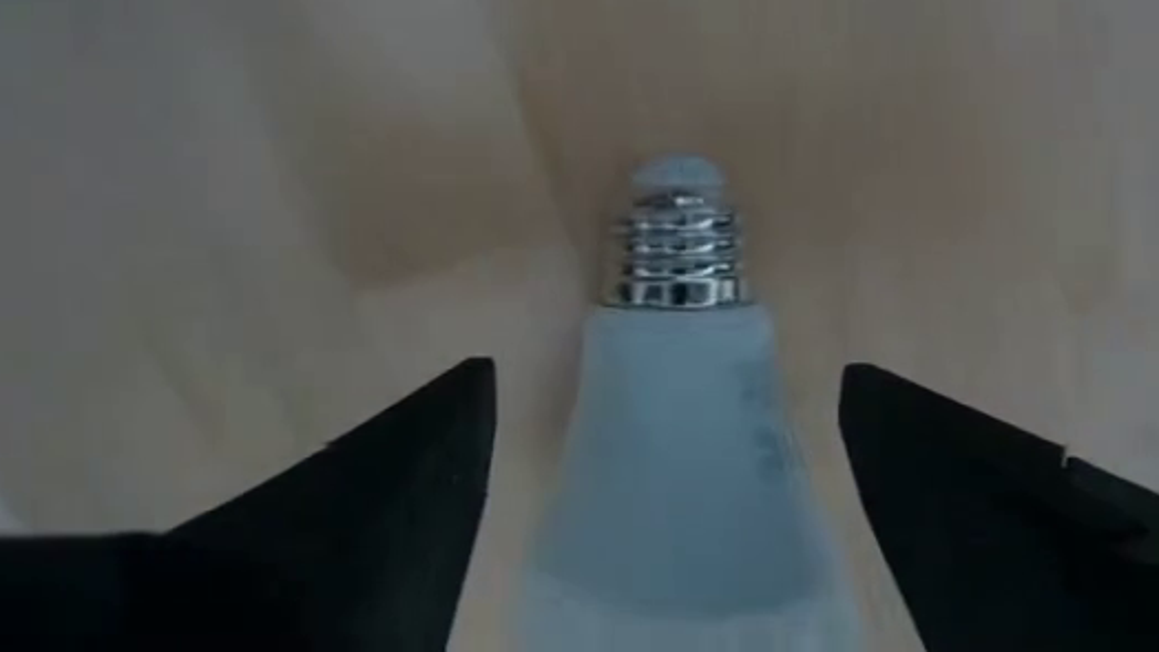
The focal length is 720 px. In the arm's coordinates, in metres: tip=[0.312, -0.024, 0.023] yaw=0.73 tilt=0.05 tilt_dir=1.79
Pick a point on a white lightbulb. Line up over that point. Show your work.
White lightbulb: at (669, 476)
Spot straight below the gripper: (665, 362)
Offset right in the picture ≈ -0.001 m
Offset up in the picture ≈ -0.016 m
Picture right, in the arm's axes = (cos(yaw), sin(yaw)) = (cos(0.73), sin(0.73)) = (0.745, 0.667)
Picture up, in the arm's axes = (-sin(yaw), cos(yaw)) = (-0.667, 0.745)
Move = offset right × picture right + offset up × picture up = -0.001 × (0.745, 0.667) + (-0.016) × (-0.667, 0.745) = (0.010, -0.013) m
Goal = tip + move = (0.312, -0.024) + (0.010, -0.013) = (0.322, -0.037) m
Distance to move = √(0.010² + (-0.013)²) = 0.016 m
Already lined up (within 0.02 m)? 0.016 < 0.02, so yes
